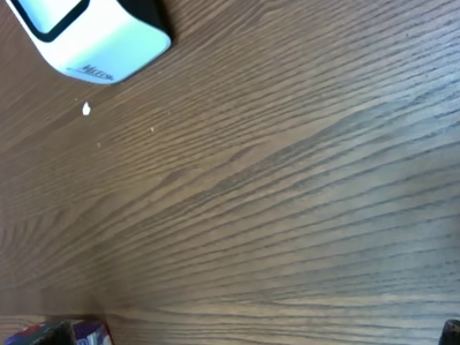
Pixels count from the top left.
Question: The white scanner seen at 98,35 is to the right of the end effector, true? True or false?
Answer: false

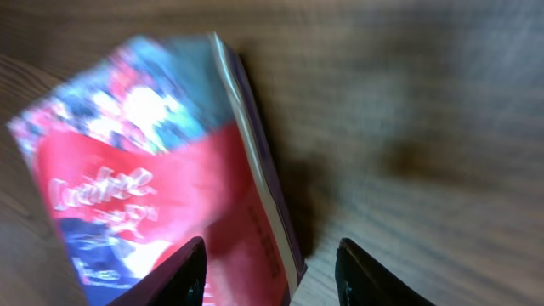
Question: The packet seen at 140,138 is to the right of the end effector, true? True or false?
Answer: false

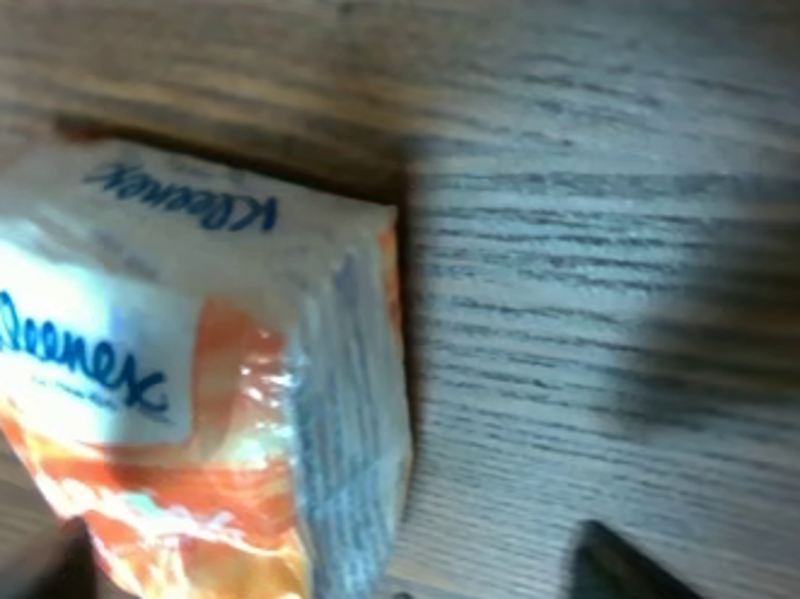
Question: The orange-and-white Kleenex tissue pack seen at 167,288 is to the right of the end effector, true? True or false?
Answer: false

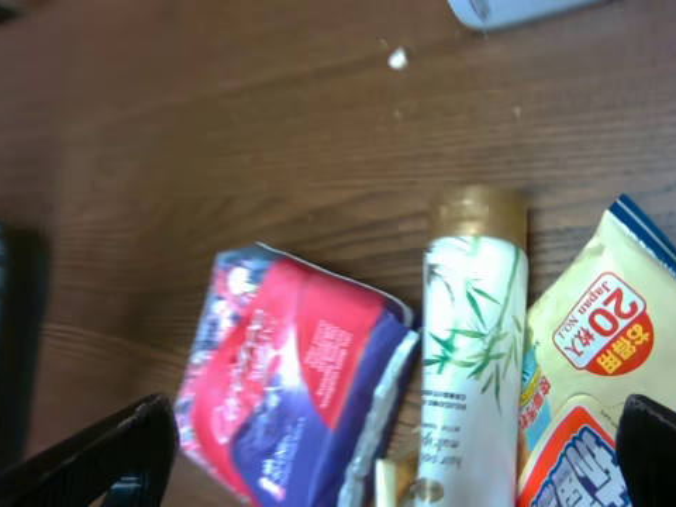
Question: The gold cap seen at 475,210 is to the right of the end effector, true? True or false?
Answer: true

